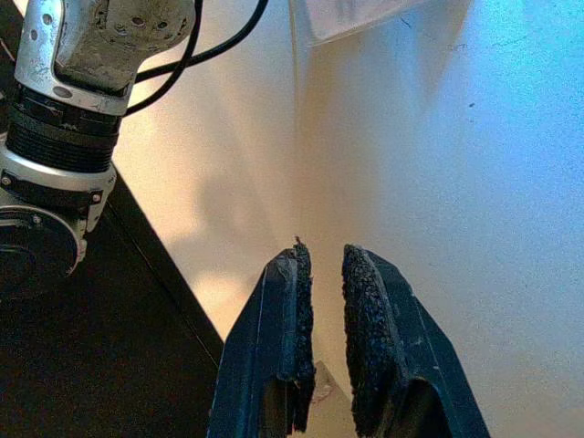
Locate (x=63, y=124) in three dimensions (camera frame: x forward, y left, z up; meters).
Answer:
(0.195, 0.122, 0.048)

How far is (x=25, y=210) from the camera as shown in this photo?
0.674 feet

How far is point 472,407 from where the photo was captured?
0.063 metres

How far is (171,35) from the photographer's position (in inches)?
6.96

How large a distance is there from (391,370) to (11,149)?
0.220 m

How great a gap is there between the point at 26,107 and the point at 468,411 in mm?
226

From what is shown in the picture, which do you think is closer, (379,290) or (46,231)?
(379,290)

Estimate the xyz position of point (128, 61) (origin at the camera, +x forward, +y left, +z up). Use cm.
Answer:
(18.9, 8.4, 7.9)

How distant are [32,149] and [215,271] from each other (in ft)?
1.430

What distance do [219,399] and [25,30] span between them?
0.199 m

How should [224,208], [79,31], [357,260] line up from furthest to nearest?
[224,208] > [79,31] > [357,260]

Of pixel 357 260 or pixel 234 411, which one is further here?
pixel 357 260

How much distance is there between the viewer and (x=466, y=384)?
0.217 feet

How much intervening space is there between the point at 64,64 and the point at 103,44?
0.025 meters

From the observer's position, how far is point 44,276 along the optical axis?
221mm

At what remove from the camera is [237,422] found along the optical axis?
0.061m

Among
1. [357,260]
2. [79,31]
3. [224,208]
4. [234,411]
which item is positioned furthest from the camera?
[224,208]

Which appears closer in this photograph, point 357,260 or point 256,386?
point 256,386

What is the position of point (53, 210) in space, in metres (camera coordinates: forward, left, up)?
(0.216, 0.140, 0.003)

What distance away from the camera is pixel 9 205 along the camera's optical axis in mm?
203

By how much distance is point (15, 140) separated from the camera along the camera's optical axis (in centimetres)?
19.4

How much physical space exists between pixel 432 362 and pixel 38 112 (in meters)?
0.214

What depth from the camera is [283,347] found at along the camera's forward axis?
2.80 inches
